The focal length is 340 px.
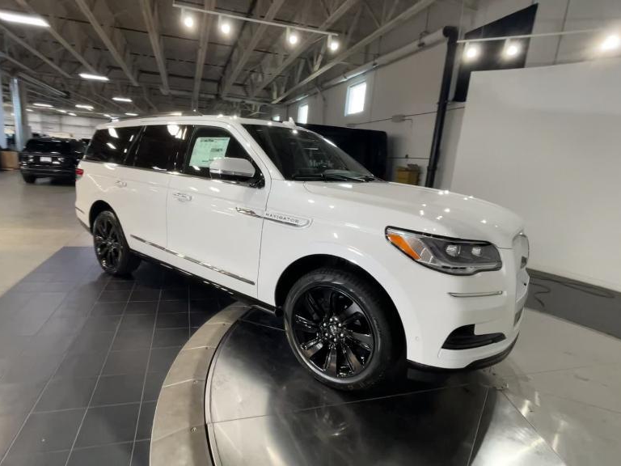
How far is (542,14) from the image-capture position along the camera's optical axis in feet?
18.9

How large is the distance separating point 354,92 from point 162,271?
10.1 metres

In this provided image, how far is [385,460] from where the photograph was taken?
1750 millimetres

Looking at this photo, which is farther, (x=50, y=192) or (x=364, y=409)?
(x=50, y=192)

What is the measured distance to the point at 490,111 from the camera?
19.4 ft

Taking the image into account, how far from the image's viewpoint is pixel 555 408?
2329 mm

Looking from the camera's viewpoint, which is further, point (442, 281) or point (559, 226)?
point (559, 226)

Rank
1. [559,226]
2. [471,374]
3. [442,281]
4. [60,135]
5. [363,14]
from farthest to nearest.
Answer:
[60,135] → [363,14] → [559,226] → [471,374] → [442,281]

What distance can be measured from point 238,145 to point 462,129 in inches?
200

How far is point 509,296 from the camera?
1895mm

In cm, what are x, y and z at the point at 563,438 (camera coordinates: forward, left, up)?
(207, -144, -118)

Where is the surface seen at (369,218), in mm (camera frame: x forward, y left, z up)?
(1915, -317, 84)

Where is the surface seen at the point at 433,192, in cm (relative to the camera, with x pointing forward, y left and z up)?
(253, -88, 29)

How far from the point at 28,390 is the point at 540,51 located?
25.6ft

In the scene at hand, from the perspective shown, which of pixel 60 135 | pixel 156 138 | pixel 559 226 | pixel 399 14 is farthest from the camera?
pixel 60 135

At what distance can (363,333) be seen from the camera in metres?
2.07

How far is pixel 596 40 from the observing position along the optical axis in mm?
5174

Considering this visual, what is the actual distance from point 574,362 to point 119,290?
4287 millimetres

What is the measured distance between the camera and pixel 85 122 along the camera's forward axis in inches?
1433

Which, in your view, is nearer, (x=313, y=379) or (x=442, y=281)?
(x=442, y=281)

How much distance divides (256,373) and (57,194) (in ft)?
33.0

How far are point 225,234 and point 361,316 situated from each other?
1185 mm

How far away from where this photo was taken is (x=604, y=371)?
9.39 feet
